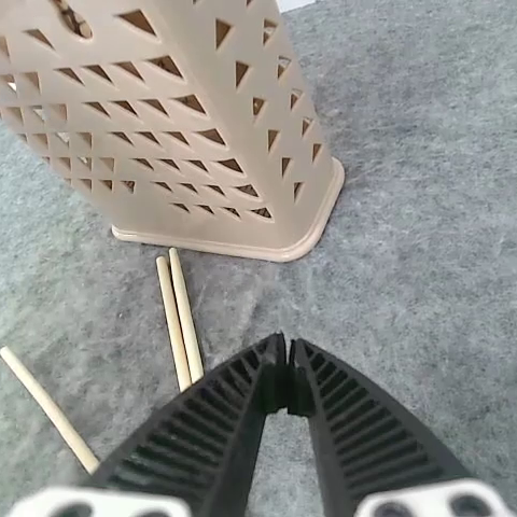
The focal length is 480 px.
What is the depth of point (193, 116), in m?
0.174
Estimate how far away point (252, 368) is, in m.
0.108
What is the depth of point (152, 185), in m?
0.228
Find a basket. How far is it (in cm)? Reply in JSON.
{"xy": [181, 130], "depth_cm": 18.4}
